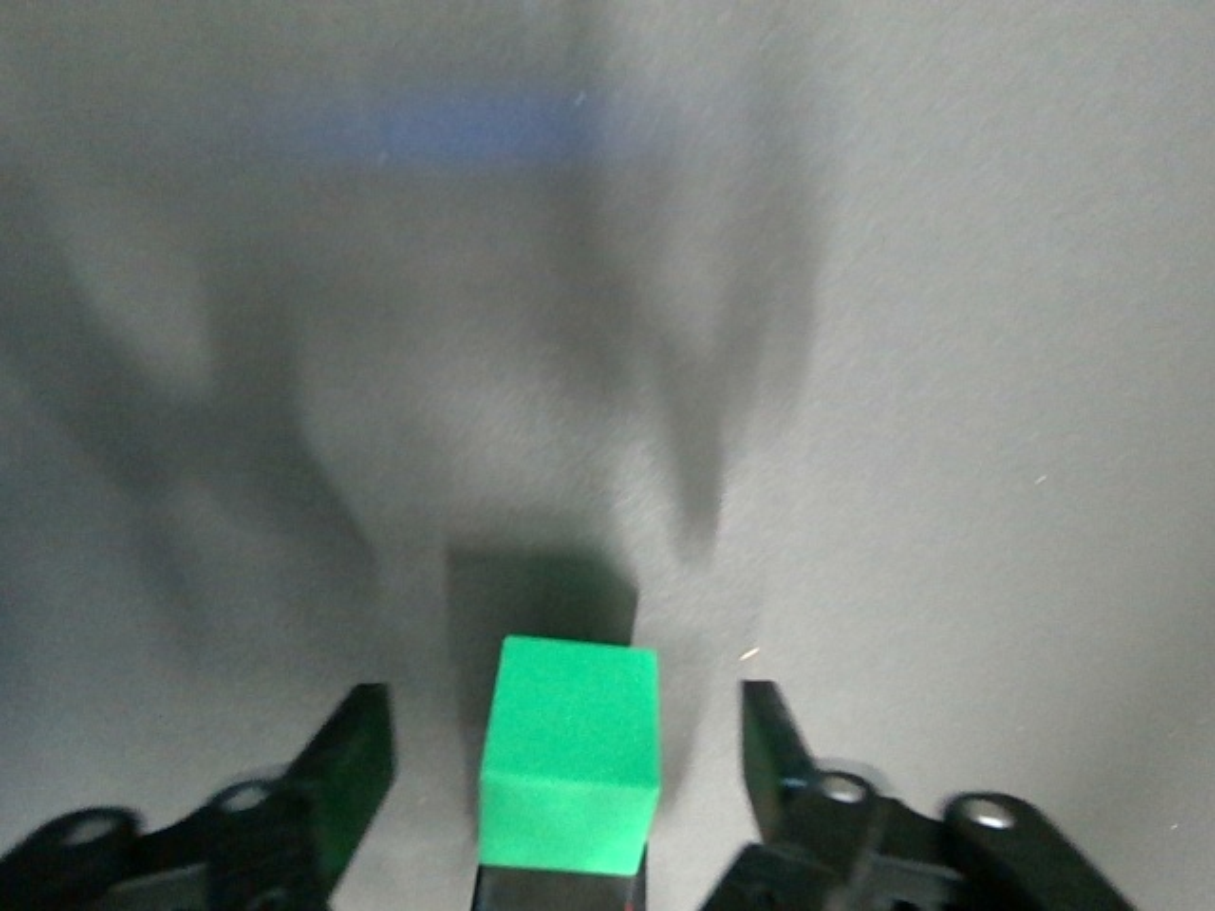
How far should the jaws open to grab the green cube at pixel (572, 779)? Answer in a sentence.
From the image, the width of the green cube at pixel (572, 779) is estimated at 3.3 cm.

